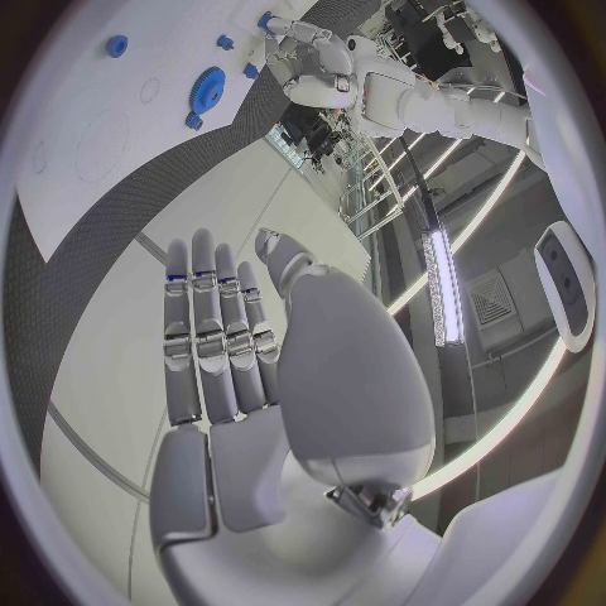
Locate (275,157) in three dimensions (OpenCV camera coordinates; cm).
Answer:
(-19.5, -104.5, 130.9)

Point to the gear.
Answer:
(205, 90)

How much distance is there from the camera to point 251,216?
1.352 meters

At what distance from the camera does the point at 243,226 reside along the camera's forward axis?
1331 millimetres

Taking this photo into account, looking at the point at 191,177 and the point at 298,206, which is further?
the point at 298,206

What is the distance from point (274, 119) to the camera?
1.804 ft

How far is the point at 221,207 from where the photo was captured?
1212 millimetres

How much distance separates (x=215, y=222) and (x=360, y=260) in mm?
1432

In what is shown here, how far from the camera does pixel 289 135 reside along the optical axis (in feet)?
5.319

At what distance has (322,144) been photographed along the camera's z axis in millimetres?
1717

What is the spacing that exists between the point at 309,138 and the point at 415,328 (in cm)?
262.0

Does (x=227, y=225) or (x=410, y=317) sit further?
(x=410, y=317)

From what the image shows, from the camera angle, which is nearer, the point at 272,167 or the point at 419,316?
the point at 272,167

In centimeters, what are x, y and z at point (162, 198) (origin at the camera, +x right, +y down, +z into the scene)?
(-28.3, -17.6, 26.6)

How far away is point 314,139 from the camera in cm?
166.3

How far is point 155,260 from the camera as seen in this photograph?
95.1cm

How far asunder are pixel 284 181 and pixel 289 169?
4.32 inches

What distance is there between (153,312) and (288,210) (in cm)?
126.3
